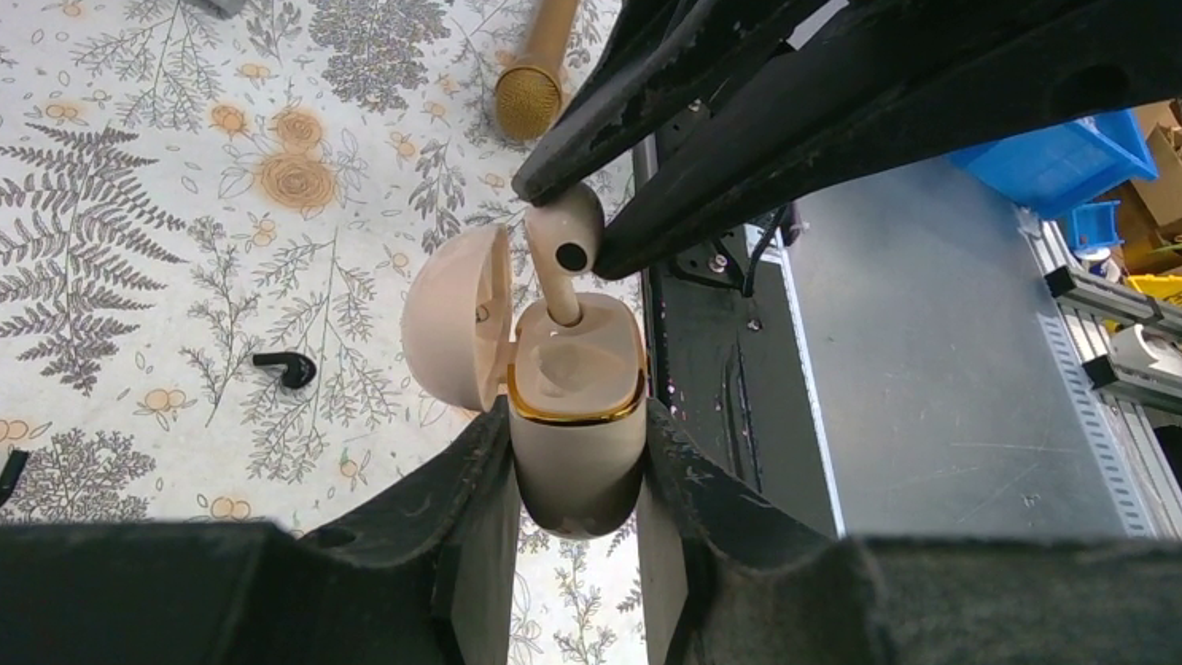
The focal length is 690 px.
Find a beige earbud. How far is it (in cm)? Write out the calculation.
Location: (563, 237)
Opposite edges: (535, 264), (597, 248)
Apparent span = sqrt((597 - 535)**2 + (264 - 248)**2) = 64 px
Real span ~ 1.1 cm
Depth = focal length * real span / apparent span = 690 * 1.1 / 64 = 11.9 cm
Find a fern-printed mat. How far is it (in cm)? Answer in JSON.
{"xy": [99, 129], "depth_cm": 37.1}
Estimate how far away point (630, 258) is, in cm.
12.1
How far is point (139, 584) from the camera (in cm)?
3.2
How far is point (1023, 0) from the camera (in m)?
0.09
